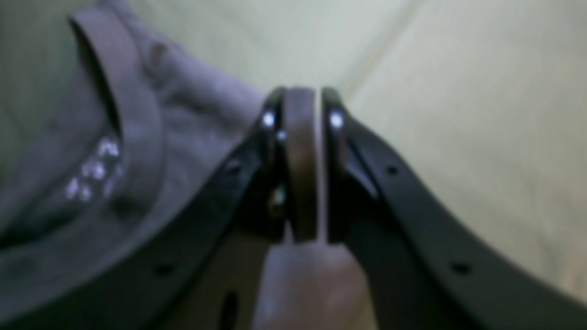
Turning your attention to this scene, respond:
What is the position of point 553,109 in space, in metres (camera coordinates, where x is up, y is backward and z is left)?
(0.034, -0.215, -0.161)

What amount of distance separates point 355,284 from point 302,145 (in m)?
0.14

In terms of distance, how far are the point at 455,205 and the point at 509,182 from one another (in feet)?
0.12

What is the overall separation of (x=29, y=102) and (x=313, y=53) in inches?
8.13

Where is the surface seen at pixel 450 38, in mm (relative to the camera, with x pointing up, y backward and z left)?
(86, -239, -107)

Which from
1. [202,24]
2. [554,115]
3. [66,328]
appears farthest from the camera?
[202,24]

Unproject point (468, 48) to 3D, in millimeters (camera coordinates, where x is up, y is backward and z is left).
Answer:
(78, -235, -117)

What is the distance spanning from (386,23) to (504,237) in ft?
0.51

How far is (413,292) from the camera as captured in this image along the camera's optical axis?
6.6cm

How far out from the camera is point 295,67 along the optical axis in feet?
0.81

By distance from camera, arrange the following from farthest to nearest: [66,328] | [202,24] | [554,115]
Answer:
[202,24], [554,115], [66,328]

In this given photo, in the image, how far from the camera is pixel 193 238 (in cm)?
6.7

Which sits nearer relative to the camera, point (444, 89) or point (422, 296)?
point (422, 296)

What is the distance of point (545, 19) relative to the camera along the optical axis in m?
0.23

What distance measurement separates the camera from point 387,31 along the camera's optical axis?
24.6 cm

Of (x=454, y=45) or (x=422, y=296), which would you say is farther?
(x=454, y=45)

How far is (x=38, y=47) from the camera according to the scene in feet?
0.93

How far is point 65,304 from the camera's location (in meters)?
0.05

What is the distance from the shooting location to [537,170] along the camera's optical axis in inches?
8.18

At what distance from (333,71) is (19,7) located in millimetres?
256

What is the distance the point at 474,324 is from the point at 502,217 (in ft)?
0.60

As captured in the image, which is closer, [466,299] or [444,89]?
[466,299]

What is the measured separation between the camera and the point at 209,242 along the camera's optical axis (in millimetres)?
66
